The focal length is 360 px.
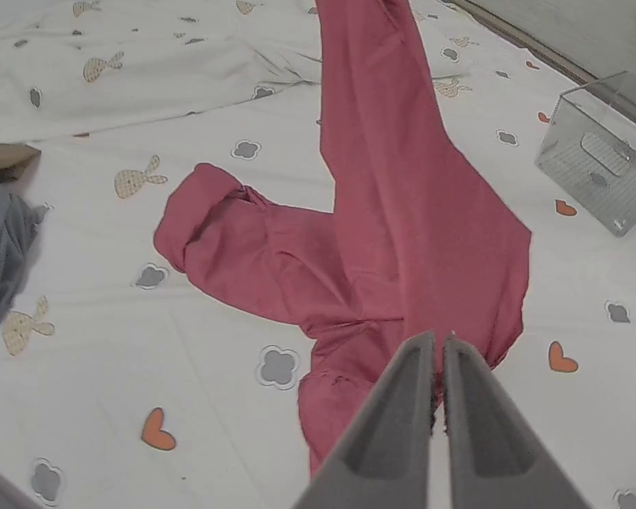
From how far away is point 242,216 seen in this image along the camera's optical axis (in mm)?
454

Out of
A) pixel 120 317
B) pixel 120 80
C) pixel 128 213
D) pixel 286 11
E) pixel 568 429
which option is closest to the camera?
pixel 568 429

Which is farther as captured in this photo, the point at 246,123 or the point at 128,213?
the point at 246,123

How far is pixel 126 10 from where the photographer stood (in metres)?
0.758

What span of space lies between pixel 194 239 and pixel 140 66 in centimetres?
39.2

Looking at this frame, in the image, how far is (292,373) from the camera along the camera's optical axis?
15.25 inches

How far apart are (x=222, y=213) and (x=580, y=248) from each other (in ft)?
1.638

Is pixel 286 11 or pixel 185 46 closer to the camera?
pixel 185 46

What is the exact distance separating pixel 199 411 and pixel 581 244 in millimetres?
535

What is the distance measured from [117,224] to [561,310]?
59.8 cm

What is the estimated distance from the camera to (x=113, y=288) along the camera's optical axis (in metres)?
0.441

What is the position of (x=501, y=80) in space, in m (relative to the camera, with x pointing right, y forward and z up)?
(0.418, 0.689, 0.402)

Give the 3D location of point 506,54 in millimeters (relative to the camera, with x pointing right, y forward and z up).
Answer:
(493, 764, 533)

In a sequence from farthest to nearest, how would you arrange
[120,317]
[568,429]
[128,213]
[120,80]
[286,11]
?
[286,11] > [120,80] > [128,213] > [120,317] > [568,429]

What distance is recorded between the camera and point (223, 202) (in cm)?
43.6

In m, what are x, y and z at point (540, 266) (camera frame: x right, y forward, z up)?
(0.296, 0.430, -0.030)

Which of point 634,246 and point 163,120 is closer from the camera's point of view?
point 634,246

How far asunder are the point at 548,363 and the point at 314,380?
26.1cm

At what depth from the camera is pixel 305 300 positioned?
1.289ft

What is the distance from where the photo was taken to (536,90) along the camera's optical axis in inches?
26.26

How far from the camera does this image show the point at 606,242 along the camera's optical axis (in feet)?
1.439

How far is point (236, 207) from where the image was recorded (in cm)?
45.2

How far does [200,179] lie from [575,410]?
1.671 feet
